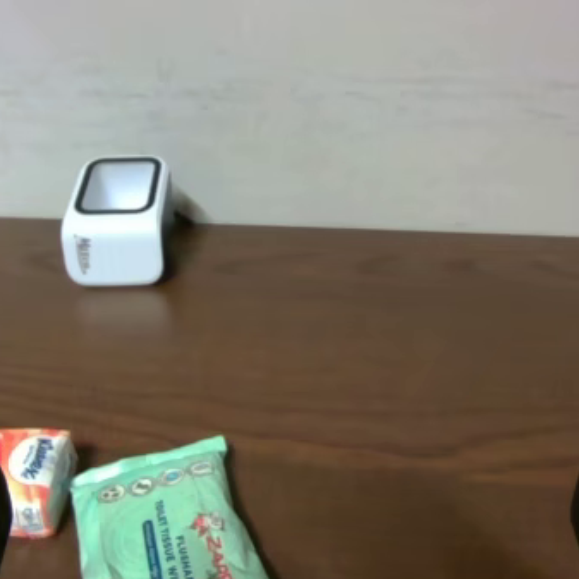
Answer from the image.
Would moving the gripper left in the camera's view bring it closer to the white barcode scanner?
Yes

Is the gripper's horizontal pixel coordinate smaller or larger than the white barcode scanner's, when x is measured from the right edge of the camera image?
Smaller

